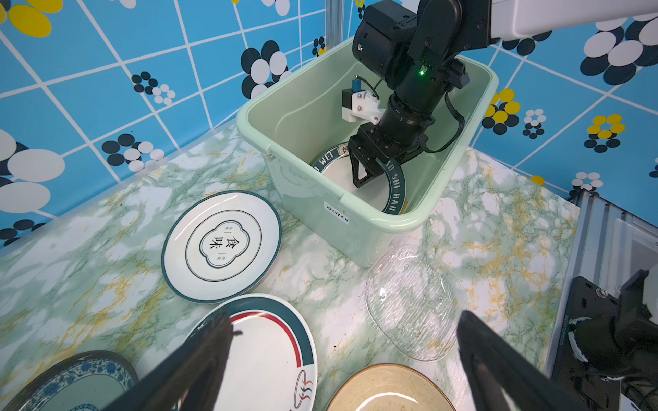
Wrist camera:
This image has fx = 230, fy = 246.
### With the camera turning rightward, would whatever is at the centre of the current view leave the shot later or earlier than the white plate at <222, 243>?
Later

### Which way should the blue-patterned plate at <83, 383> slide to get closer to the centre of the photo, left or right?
Right

